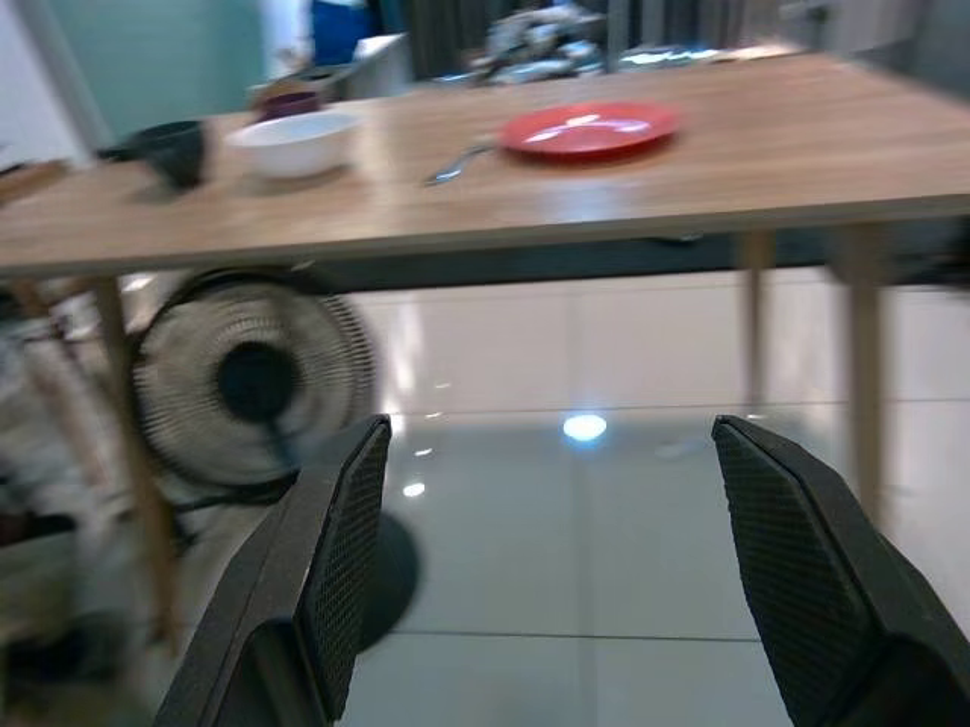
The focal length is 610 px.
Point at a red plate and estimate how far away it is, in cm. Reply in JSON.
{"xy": [588, 131], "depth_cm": 68.9}
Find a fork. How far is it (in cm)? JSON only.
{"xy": [459, 161], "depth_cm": 67.5}
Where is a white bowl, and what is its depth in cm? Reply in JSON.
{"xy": [294, 143], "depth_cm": 66.5}
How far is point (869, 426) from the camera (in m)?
0.615
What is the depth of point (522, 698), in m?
0.801
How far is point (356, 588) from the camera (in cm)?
8.1
